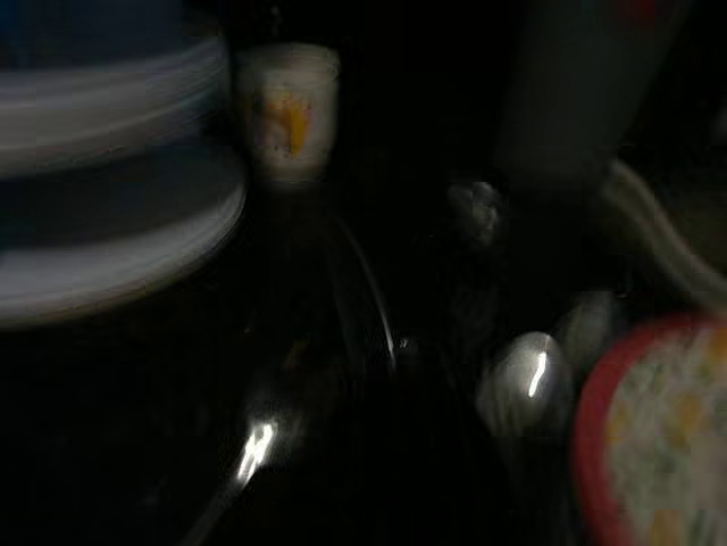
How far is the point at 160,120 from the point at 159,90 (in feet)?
0.046

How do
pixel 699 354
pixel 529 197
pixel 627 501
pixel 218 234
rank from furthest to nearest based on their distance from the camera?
pixel 529 197, pixel 218 234, pixel 699 354, pixel 627 501

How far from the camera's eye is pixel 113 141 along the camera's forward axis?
0.691 ft

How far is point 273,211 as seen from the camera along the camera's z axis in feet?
1.204

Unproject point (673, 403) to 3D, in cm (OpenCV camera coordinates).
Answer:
(14.4, 6.1, 21.7)

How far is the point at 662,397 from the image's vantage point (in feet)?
0.716

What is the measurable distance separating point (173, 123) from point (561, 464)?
244mm

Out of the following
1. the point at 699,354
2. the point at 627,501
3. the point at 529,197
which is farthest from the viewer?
the point at 529,197

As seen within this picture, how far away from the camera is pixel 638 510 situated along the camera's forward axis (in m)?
0.177

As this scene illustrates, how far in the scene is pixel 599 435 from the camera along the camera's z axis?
19.6 centimetres

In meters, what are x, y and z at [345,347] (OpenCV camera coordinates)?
(-0.013, 0.040, 0.252)

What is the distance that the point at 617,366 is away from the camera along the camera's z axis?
225 millimetres

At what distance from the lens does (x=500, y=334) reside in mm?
266

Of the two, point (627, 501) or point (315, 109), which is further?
point (315, 109)

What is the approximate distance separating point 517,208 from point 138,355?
31.3 cm

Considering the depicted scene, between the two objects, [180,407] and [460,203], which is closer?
[180,407]

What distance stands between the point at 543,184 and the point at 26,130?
0.372m

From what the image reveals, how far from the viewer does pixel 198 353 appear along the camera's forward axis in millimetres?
245

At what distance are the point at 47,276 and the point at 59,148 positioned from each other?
8.6 cm

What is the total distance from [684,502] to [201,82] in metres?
0.297

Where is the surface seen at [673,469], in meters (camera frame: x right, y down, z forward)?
(0.128, 0.082, 0.193)

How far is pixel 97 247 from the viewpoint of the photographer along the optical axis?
0.266 metres

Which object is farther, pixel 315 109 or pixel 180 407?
pixel 315 109
